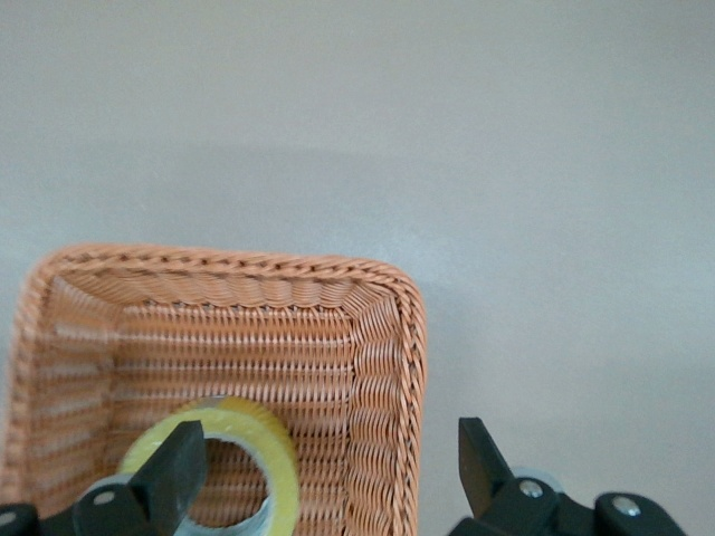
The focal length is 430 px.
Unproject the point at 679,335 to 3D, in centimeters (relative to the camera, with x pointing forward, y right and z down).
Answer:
(36.7, 27.4, 5.6)

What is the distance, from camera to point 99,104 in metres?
0.323

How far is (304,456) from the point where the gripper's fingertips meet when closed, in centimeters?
17.0

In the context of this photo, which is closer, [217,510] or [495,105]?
[217,510]

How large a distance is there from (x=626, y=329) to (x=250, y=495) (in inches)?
12.83

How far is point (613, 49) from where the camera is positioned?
0.387 m

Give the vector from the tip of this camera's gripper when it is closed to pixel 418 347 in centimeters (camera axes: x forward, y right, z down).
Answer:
(11.0, 4.8, -1.0)

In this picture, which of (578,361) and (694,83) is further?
(694,83)

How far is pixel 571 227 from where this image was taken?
36.4 centimetres

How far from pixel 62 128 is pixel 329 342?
0.831ft

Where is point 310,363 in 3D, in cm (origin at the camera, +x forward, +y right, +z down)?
(31.9, -3.7, 6.9)

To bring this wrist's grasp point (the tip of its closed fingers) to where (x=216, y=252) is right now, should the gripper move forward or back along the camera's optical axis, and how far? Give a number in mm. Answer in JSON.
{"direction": "forward", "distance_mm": 102}

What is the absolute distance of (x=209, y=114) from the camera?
0.333 m

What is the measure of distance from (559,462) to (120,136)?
42.5 cm

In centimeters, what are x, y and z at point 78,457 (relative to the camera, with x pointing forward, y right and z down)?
(27.7, -18.2, 12.1)

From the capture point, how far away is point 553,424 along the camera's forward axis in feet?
1.134

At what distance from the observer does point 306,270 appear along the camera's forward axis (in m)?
0.271

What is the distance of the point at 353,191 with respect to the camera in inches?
13.48

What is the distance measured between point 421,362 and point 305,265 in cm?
9.5

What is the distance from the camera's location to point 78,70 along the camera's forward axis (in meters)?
0.322

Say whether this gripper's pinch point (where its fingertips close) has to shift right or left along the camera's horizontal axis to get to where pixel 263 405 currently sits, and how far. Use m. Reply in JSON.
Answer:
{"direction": "left", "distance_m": 0.058}

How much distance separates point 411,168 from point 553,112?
0.139m

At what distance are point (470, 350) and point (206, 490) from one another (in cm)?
22.0

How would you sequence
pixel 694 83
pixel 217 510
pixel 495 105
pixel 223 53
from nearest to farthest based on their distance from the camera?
pixel 217 510 < pixel 223 53 < pixel 495 105 < pixel 694 83

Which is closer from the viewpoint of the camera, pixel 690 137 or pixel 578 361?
pixel 578 361

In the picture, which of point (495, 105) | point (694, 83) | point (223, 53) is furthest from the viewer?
point (694, 83)

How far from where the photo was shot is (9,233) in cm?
30.5
